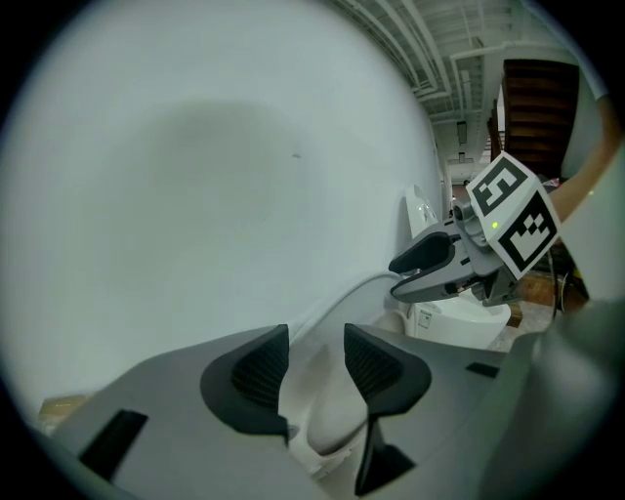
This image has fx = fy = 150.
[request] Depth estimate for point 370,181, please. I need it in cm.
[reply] 52.8 centimetres
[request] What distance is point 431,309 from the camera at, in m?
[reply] 0.579 metres
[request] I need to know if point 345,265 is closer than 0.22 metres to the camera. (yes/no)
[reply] No
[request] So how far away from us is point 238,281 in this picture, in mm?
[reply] 271 millimetres
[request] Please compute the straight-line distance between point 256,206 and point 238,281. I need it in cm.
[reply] 15.6 centimetres
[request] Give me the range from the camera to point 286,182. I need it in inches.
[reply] 12.5 inches
